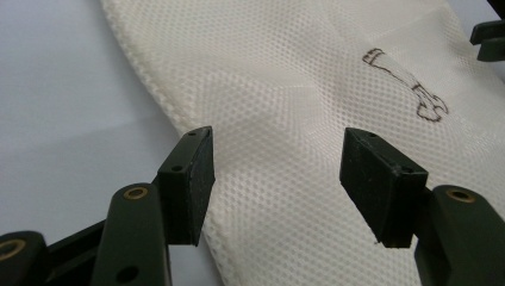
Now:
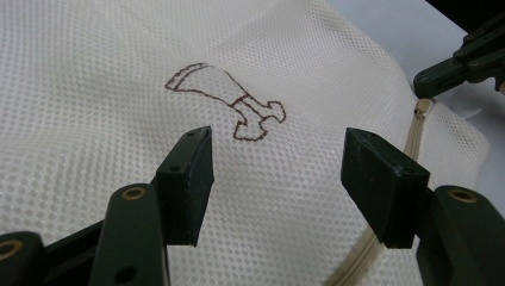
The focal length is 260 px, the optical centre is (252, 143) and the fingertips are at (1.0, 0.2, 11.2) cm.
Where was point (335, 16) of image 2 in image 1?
[461, 40]
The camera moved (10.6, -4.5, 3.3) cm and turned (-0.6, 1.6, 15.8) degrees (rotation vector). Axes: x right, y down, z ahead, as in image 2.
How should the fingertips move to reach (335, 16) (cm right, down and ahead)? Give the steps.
In image 1: (461, 40)
Lens distortion: small
With the camera's turn undone = (461, 40) rotated by (0.6, -1.6, -15.8) degrees = (415, -12)
Disparity in x = 415 - 335 = 80 px
Pixels from centre = 415 - 252 = 163 px
Depth = (focal length * move right - pixels from centre * move ahead) / disparity = (260 * 10.6 - 163 * 3.3) / 80 = (2756 - 537.9) / 80 = 2218.1 / 80 = 27.7 cm
Right of the camera = (x - centre x) * depth / focal length = (335 - 252) * 27.7 / 260 = 8.8 cm
Down from the camera = (y - centre y) * depth / focal length = (16 - 143) * 27.7 / 260 = -13.5 cm
From the fingertips = (right, down, depth) - fingertips = (8.8, -13.5, 27.7) - (1.0, 0.2, 11.2) = (7.8, -13.7, 16.5) cm
Would the fingertips close on that exact spot? no
